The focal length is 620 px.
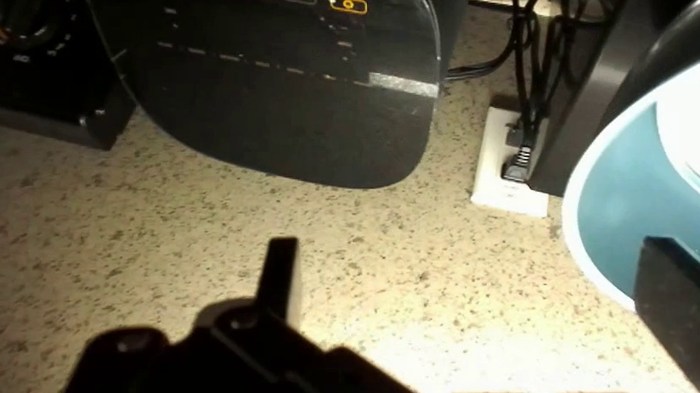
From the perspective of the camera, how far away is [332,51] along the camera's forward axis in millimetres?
417

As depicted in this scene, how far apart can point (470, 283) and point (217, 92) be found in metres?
0.27

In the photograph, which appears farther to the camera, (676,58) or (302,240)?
(302,240)

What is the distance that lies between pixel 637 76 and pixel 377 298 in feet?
1.08

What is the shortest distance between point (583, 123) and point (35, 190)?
484 millimetres

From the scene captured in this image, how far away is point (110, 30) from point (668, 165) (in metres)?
0.39

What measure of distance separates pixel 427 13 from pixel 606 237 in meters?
0.17

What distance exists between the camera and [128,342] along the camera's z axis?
0.347ft

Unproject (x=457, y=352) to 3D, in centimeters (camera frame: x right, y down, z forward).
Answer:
(8.9, 13.0, 51.5)

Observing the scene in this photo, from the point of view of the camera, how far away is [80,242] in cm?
56.0

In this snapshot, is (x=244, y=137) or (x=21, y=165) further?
(x=21, y=165)

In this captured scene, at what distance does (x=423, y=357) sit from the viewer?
1.683 feet

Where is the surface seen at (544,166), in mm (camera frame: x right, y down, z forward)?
(155, -24, 494)

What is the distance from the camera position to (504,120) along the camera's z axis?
627mm

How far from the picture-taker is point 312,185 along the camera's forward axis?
0.59 metres

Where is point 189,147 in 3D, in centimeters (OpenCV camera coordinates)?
(-14.5, -4.5, 56.7)

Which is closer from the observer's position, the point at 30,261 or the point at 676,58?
the point at 676,58

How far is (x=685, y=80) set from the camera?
21.9 cm

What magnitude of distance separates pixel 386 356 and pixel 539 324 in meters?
0.13

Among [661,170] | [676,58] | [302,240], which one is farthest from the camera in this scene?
[302,240]

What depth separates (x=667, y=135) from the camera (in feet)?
1.15

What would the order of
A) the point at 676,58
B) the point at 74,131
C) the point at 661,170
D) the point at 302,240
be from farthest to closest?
the point at 302,240, the point at 74,131, the point at 661,170, the point at 676,58

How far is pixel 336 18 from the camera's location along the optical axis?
0.39m
